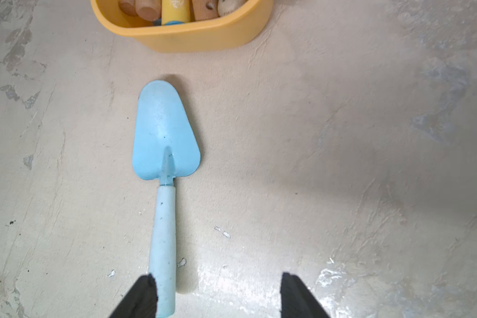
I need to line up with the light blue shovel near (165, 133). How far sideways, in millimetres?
left: 53 millimetres
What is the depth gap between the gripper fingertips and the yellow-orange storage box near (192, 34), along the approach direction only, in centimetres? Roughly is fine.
17 centimetres
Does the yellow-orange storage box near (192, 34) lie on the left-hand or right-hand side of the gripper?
left
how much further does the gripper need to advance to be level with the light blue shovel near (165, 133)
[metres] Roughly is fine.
0.18 metres
